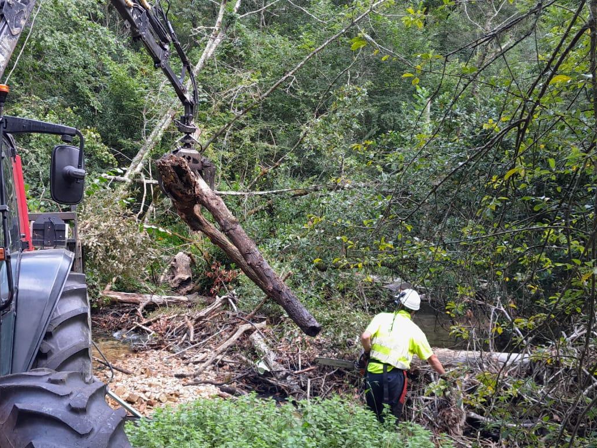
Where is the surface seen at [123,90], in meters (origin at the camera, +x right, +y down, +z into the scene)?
(-4.77, -3.64, 15.75)

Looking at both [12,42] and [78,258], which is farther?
[78,258]

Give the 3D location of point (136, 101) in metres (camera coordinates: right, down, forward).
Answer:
(-4.33, -3.27, 15.50)

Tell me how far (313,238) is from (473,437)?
3.20 metres

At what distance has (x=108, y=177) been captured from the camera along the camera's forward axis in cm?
1065

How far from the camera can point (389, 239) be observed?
16.5ft

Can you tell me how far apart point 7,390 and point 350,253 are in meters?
3.81

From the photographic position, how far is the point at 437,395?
6.08 m

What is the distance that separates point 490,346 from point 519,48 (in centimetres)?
618

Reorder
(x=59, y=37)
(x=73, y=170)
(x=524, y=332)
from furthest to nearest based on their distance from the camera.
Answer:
1. (x=59, y=37)
2. (x=524, y=332)
3. (x=73, y=170)

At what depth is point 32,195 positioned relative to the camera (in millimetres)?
10580

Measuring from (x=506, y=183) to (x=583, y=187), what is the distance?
0.64 m

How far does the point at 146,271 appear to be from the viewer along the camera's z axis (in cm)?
1084

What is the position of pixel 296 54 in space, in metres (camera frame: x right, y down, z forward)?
(-0.08, -4.84, 17.03)

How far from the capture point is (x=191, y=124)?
7367 mm

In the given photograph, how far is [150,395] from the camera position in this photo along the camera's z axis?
266 inches

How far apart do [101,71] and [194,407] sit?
13.9 m

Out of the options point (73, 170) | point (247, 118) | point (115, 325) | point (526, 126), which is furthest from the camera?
point (247, 118)

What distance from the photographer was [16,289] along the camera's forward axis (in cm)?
344

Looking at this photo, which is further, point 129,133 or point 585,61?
point 129,133

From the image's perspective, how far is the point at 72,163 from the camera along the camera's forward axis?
140 inches

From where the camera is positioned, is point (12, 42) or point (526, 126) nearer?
point (526, 126)

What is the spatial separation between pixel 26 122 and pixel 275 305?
5854 millimetres
